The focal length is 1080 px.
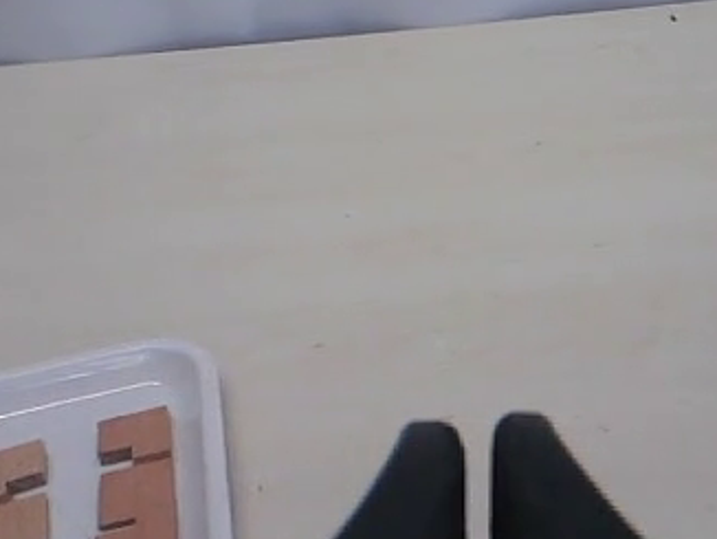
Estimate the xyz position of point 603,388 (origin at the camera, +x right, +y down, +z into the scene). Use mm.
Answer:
(92, 44, 401)

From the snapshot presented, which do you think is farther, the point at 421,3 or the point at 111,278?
the point at 421,3

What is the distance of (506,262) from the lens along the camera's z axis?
47.4 cm

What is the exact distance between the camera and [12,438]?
0.422 m

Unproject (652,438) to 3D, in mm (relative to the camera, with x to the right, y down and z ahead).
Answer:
(103, 60, 377)

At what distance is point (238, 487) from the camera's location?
15.20 inches

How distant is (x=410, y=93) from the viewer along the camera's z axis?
62.5 centimetres

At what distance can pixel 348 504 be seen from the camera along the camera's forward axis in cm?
37.1

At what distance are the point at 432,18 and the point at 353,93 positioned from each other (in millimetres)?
84

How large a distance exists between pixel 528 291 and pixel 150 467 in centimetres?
16.9

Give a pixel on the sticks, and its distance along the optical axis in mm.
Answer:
(139, 498), 383 mm

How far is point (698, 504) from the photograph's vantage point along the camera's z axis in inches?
13.78

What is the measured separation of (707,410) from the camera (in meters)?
0.384

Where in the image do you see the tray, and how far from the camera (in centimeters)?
(205, 489), 37.8 centimeters

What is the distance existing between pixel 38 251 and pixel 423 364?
213 mm

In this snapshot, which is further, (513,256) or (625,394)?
(513,256)

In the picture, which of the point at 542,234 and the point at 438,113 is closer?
the point at 542,234

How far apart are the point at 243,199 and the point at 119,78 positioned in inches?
7.47

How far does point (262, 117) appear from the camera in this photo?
62.5cm
